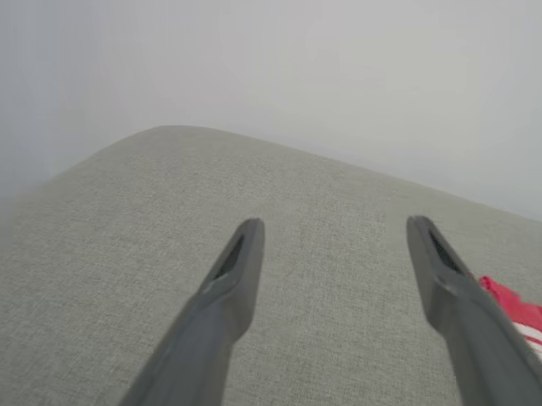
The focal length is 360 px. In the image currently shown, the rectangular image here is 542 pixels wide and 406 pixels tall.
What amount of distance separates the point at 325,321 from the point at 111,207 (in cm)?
20.5

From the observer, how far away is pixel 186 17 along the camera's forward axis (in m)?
0.56

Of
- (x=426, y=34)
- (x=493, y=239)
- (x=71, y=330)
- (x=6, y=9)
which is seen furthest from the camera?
(x=6, y=9)

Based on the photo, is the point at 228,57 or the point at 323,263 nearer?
the point at 323,263

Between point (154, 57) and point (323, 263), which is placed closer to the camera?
point (323, 263)

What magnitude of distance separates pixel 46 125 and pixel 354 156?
599 millimetres

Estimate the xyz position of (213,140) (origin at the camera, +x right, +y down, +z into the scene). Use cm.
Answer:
(-6.8, -7.7, 44.6)

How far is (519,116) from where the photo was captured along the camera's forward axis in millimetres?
508

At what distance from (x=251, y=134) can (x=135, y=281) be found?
421 mm

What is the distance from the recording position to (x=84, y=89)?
2.258 feet

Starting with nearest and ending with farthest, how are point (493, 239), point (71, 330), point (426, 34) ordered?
point (71, 330) → point (493, 239) → point (426, 34)

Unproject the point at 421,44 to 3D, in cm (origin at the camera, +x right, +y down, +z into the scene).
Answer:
(22.4, -24.0, 49.0)

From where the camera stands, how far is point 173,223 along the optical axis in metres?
0.32

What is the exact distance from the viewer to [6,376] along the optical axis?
0.21m

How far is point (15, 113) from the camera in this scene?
0.72m

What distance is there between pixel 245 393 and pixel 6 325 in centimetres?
14.7

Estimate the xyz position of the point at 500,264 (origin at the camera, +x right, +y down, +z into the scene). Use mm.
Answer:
(200, 56, 285)

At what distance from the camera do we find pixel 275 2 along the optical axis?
1.690ft

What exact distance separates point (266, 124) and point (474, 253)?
1.388 feet

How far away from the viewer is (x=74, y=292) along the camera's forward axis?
25.7 centimetres

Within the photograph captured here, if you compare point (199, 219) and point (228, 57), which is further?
point (228, 57)

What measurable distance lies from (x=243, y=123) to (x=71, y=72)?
0.32 metres

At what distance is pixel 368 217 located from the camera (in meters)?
0.34
